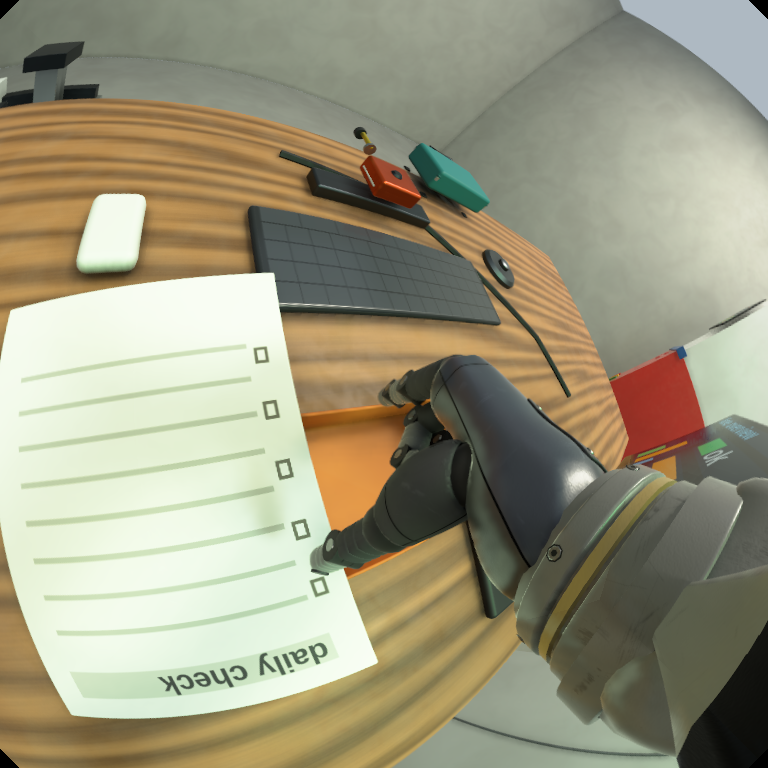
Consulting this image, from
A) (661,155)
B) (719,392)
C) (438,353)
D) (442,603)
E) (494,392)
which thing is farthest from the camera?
(661,155)

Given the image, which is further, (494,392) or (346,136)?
(346,136)

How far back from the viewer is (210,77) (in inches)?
63.65

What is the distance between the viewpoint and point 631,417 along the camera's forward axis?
5.471 ft

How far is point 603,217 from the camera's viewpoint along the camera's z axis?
8.146 ft

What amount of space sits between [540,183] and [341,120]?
7.742 ft

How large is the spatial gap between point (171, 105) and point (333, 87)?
3581mm

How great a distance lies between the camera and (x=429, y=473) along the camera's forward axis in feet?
0.32

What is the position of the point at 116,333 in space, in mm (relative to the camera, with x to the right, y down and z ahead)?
(-201, -38, 178)

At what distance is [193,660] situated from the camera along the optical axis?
125 millimetres

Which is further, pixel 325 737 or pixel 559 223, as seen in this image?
pixel 559 223

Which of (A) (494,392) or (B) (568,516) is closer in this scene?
(B) (568,516)

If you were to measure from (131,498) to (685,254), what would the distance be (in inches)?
148.24

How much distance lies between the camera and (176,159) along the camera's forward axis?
0.29 m

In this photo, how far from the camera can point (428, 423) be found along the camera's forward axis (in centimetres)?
17.5

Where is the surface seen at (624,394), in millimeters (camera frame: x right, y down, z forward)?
(1595, 70, 1699)

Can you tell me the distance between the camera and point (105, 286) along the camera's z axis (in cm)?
20.3

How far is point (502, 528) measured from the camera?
69 mm

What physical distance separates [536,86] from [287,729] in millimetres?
5246

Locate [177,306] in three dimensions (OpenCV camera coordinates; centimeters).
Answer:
(-16.1, -6.0, 20.7)

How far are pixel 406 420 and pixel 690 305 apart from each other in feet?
11.42

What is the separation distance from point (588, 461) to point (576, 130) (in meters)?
4.36

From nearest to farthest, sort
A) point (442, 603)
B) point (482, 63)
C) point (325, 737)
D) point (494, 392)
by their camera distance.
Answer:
point (494, 392) → point (325, 737) → point (442, 603) → point (482, 63)
